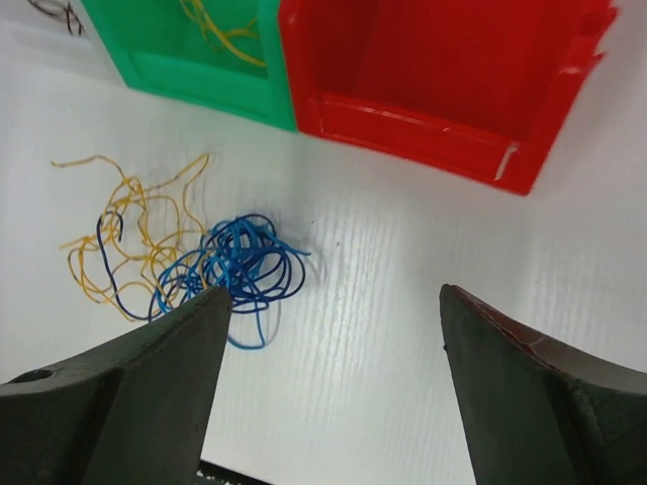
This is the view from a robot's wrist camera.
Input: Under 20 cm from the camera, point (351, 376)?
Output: no
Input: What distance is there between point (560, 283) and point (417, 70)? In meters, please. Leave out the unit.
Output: 0.14
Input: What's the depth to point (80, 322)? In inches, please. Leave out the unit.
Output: 13
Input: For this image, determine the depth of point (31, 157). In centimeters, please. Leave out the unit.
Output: 35
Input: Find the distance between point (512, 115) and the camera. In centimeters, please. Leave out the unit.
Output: 22
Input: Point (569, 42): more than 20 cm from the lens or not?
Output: no
